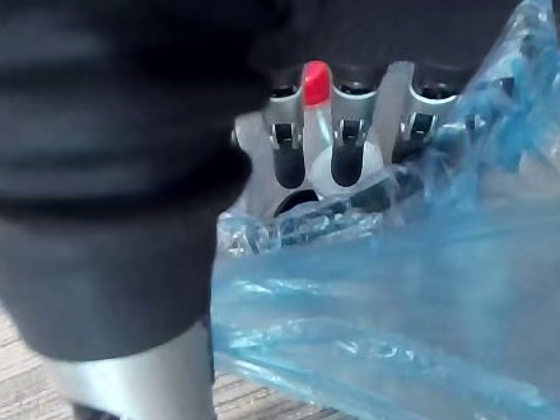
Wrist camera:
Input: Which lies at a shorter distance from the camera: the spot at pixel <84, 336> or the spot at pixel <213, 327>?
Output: The spot at pixel <84, 336>.
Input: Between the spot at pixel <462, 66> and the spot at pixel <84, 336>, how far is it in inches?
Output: 3.5 inches.
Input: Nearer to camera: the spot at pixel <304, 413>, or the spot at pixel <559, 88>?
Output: The spot at pixel <559, 88>.
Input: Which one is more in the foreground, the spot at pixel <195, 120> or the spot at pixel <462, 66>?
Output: The spot at pixel <195, 120>.
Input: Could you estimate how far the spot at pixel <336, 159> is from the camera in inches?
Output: 7.7 inches.
